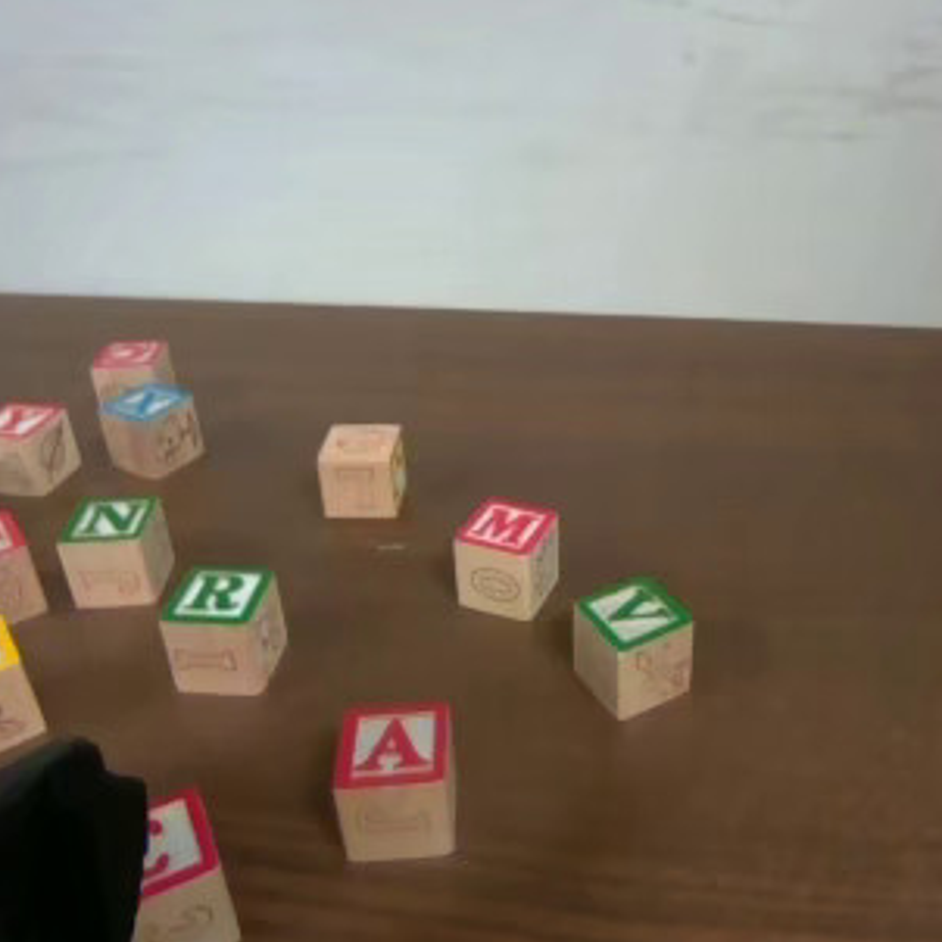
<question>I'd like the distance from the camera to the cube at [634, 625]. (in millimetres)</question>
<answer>approximately 328 mm</answer>
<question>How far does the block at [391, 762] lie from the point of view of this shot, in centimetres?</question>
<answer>approximately 27.8 cm</answer>
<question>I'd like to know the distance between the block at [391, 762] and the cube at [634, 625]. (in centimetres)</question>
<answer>approximately 8.9 cm</answer>
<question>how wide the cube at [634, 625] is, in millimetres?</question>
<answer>approximately 38 mm</answer>
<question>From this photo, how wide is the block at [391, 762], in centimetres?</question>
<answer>approximately 3.2 cm</answer>
